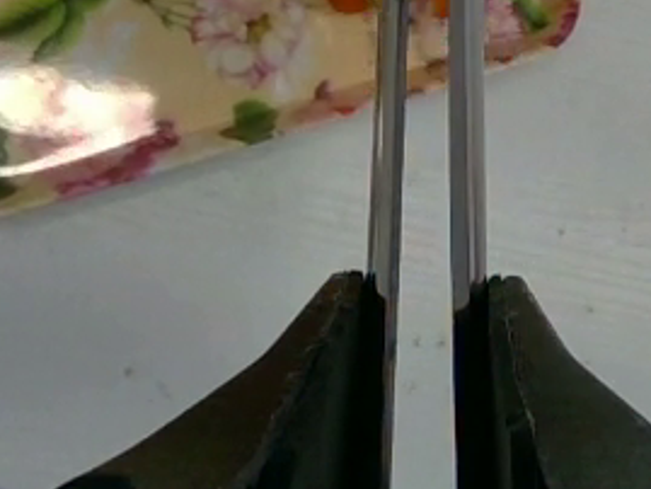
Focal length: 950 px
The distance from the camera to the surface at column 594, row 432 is 3.4 in.
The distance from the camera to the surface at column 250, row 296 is 12.0 in.
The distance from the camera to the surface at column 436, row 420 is 12.1 in.
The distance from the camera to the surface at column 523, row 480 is 3.2 in.
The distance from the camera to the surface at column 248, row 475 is 3.1 in.
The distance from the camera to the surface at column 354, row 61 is 12.0 in.
